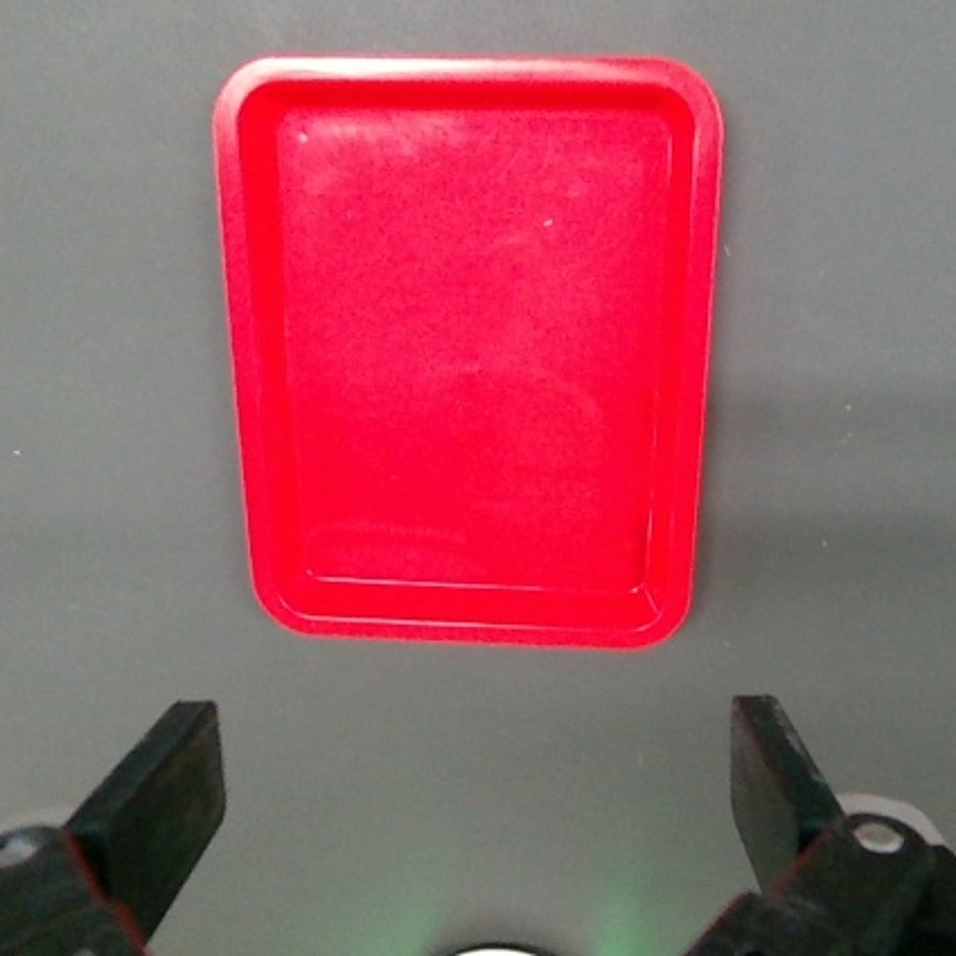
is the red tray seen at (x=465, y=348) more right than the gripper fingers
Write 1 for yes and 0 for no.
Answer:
0
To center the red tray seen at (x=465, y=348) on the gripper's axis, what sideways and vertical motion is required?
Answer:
left by 1.2 inches; up by 3.0 inches
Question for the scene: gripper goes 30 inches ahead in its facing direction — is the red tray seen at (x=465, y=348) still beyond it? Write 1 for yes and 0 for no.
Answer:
0
